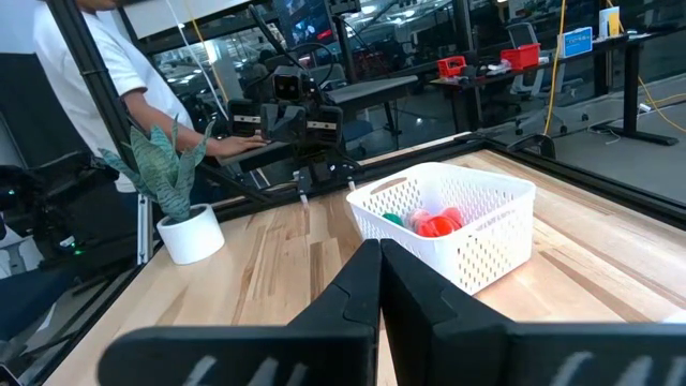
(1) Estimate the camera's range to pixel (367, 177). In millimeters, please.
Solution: 773 mm.
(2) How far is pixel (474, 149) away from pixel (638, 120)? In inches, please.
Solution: 136.6 in.
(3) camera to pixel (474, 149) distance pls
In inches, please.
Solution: 30.9 in.
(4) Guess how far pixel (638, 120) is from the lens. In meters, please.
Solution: 3.215 m.
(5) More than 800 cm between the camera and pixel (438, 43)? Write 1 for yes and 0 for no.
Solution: 0
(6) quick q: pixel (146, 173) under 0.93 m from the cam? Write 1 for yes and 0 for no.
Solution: 1
